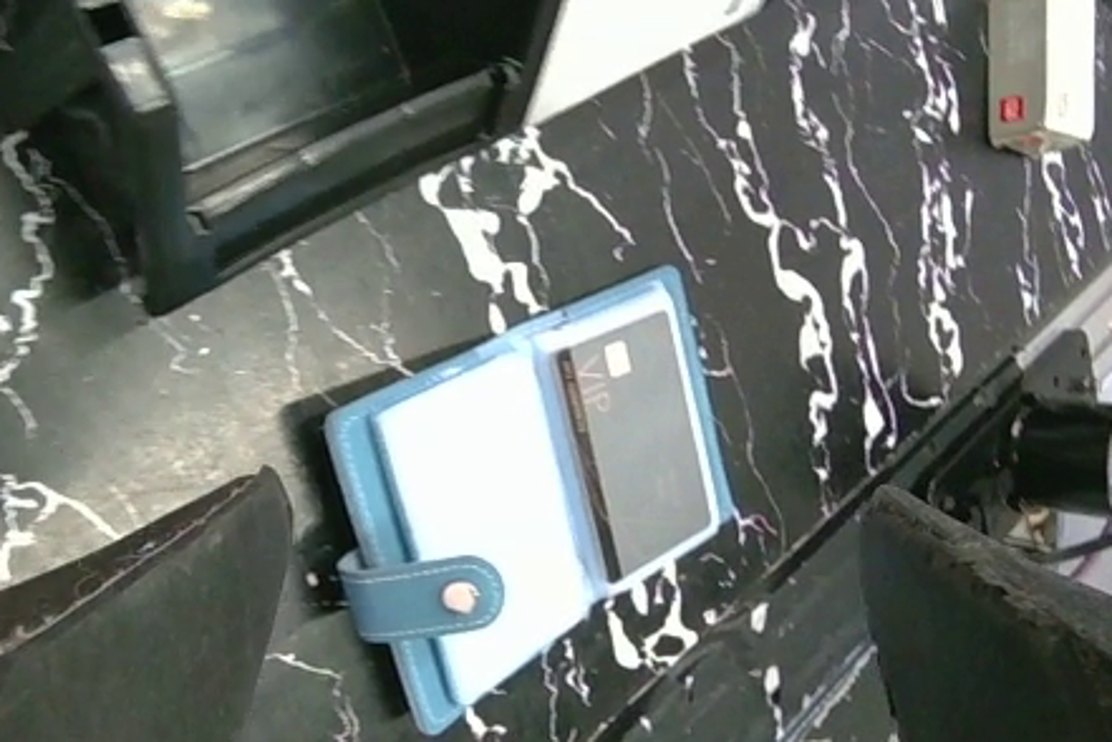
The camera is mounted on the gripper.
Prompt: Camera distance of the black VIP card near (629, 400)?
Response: Depth: 35 cm.

